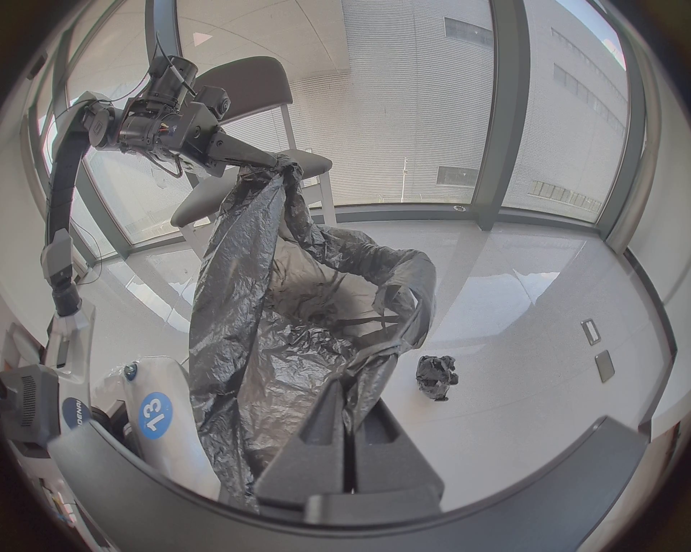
- deeper of the point at x=284, y=177 and the point at x=438, y=248: the point at x=438, y=248
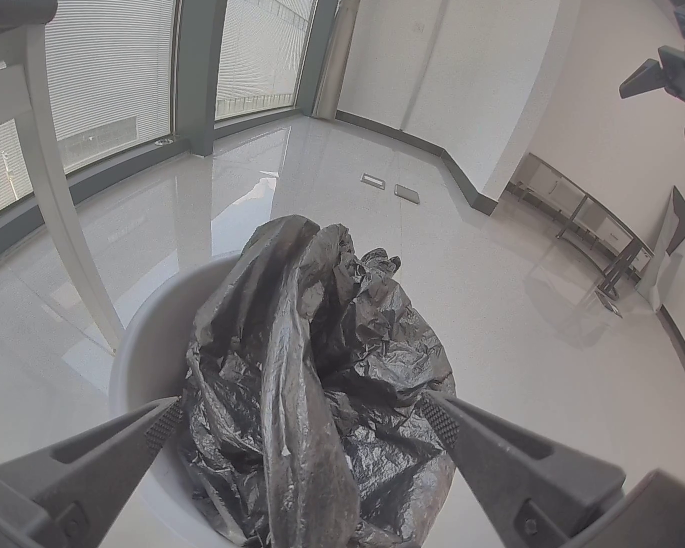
- deeper of the point at x=475, y=289 and the point at x=72, y=303: the point at x=475, y=289
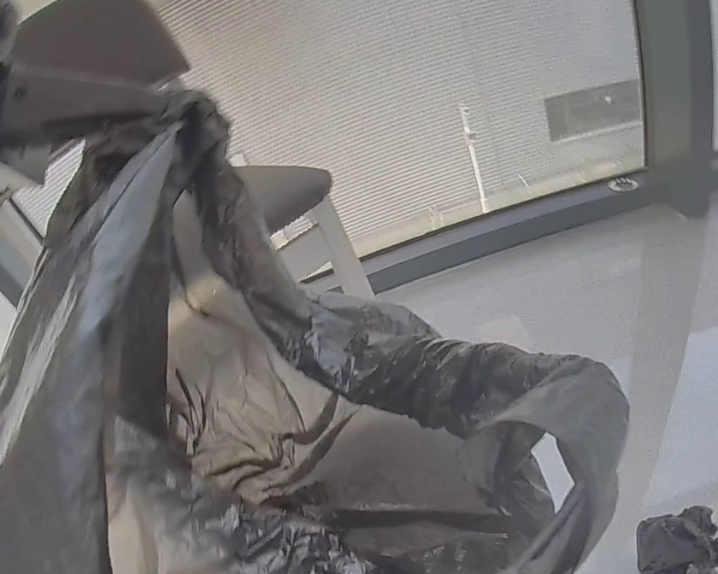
- deeper of the point at x=711, y=428 and the point at x=643, y=360: the point at x=643, y=360
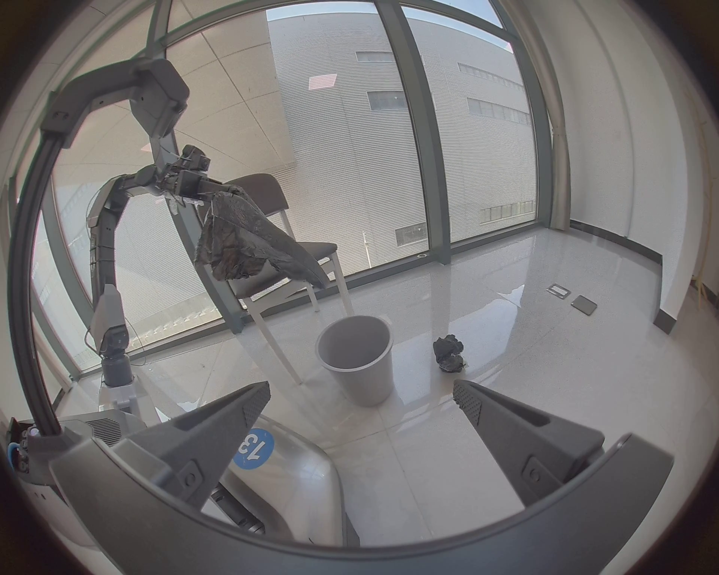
- deeper of the point at x=207, y=303 and the point at x=300, y=391: the point at x=207, y=303
